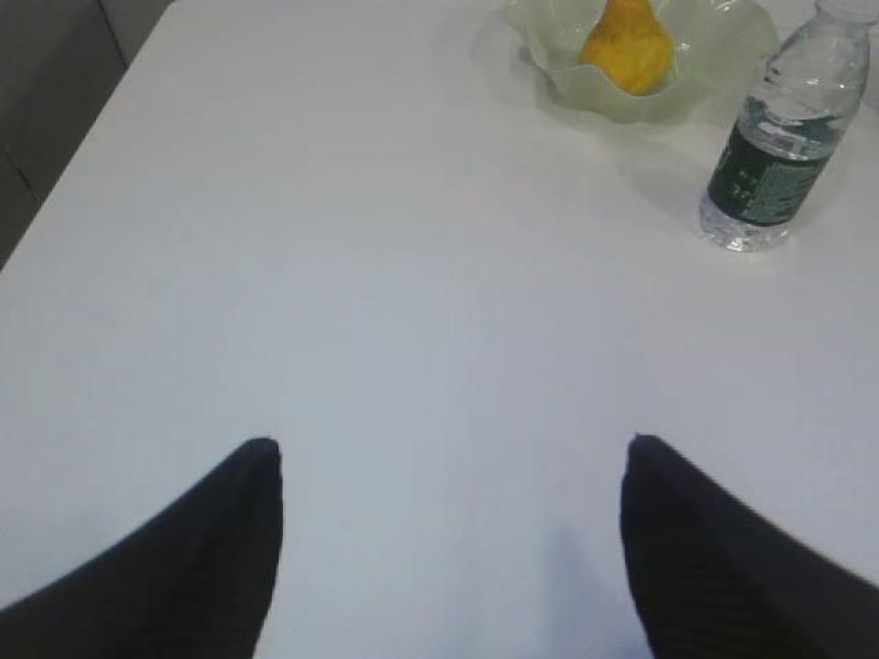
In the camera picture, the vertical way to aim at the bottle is up.
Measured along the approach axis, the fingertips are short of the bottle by 12 inches.
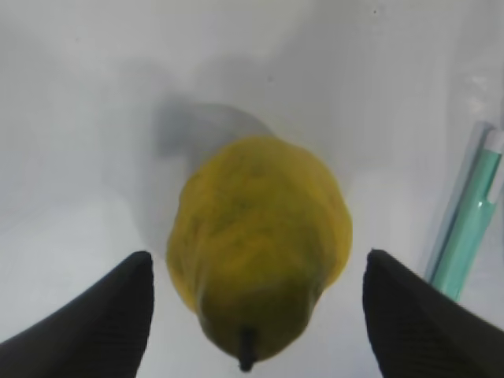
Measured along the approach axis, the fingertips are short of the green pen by 3 inches.
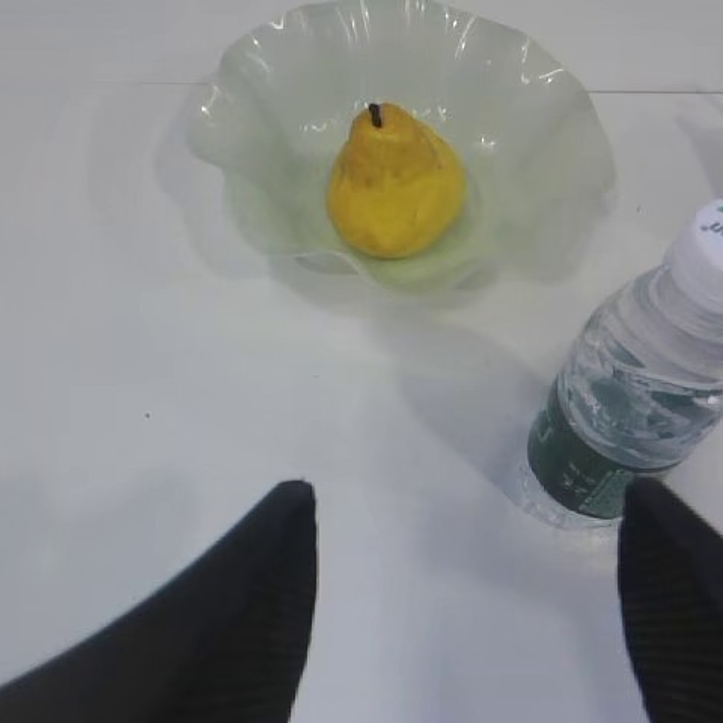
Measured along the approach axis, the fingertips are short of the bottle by 5 inches.
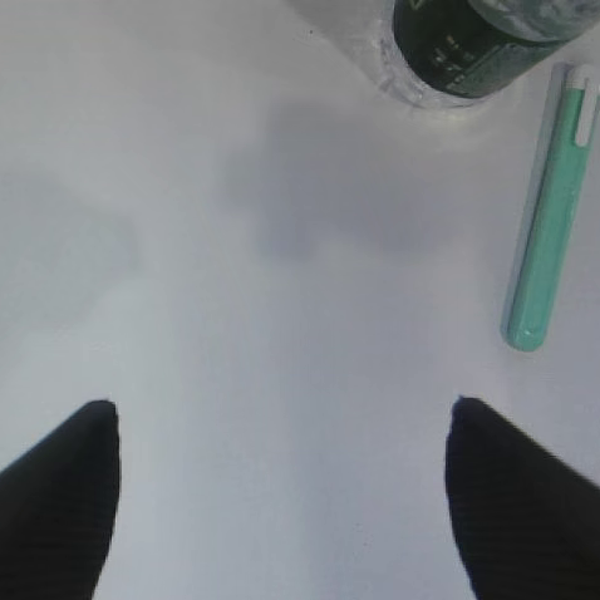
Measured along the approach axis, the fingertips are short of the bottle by 5 inches.
